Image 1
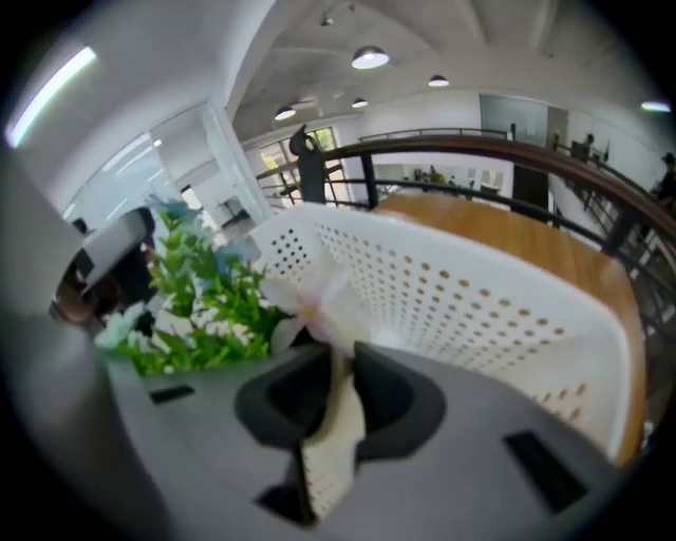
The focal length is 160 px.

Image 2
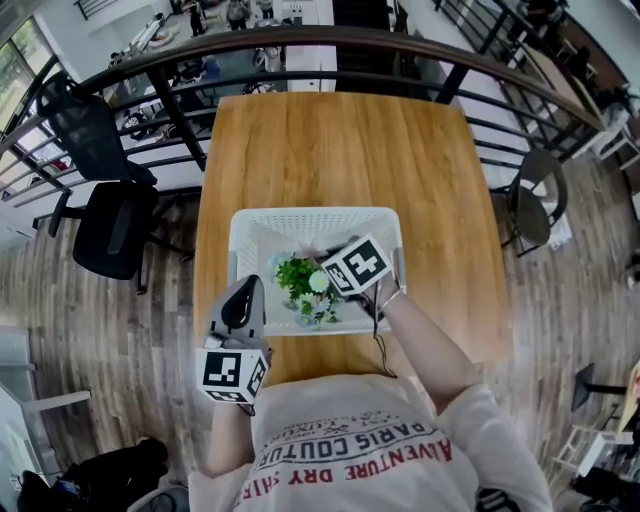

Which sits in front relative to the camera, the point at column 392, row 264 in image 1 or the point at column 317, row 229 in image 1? The point at column 392, row 264 in image 1.
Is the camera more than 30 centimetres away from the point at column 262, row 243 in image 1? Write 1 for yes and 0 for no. 0
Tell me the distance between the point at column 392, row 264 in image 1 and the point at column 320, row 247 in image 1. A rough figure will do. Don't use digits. Fourteen centimetres.
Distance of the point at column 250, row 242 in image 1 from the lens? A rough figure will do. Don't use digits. Twenty centimetres.
